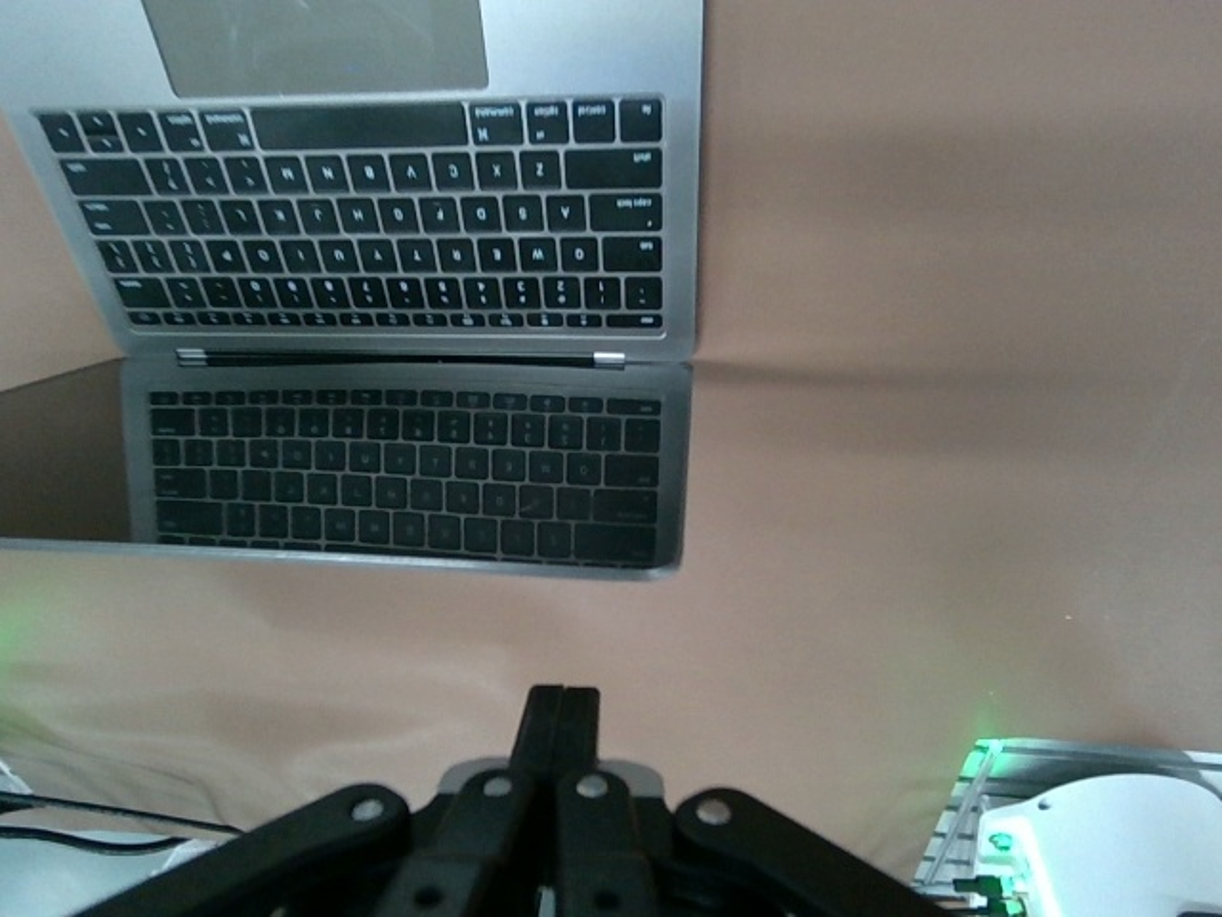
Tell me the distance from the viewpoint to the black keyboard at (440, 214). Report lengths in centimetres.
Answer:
~32.7 centimetres
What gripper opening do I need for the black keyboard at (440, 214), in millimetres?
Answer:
~100 millimetres
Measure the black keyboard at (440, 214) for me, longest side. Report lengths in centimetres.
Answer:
~27.2 centimetres
